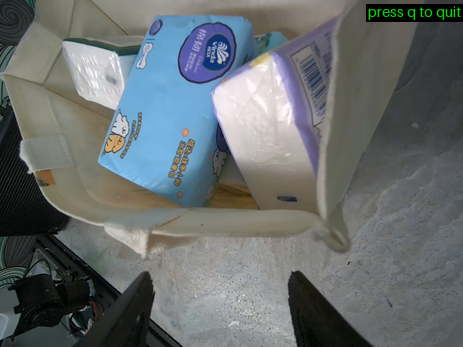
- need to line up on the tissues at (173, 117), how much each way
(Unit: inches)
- Left: 1.4 in, up: 2.0 in.
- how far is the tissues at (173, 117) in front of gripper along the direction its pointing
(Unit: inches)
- Approximately 3.8 in.
